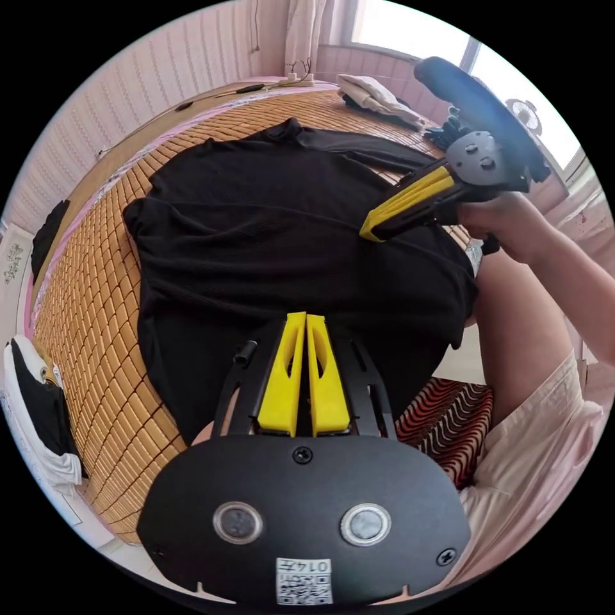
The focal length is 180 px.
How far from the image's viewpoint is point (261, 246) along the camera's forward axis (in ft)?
0.573

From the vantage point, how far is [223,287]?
161 millimetres

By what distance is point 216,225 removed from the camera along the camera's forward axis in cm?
17.9

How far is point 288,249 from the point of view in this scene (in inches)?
6.93

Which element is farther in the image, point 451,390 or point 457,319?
point 451,390

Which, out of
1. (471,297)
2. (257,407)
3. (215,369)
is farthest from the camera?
(471,297)

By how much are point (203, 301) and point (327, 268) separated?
0.125m

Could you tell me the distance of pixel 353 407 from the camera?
0.212 feet

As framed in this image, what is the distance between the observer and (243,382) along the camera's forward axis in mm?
73

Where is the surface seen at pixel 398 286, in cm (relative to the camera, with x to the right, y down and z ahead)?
(9.5, -3.0, 17.8)

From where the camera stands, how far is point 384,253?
18.5 centimetres

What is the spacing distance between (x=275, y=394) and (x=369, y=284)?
0.143m

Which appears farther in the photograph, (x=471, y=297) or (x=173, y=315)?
(x=471, y=297)

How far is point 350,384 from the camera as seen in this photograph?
0.244 ft

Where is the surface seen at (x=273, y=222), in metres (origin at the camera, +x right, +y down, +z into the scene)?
(-0.041, -0.100, 0.181)

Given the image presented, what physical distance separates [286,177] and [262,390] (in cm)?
25.3

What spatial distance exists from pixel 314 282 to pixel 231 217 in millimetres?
127

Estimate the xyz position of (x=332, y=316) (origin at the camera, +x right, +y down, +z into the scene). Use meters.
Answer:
(0.021, 0.002, 0.169)

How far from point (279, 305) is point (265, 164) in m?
0.231

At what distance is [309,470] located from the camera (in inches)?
1.61

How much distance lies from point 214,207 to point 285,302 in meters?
0.157

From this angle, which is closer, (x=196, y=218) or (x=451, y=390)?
(x=196, y=218)

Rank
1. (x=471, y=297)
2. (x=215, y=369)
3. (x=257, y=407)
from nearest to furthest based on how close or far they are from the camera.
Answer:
(x=257, y=407)
(x=215, y=369)
(x=471, y=297)
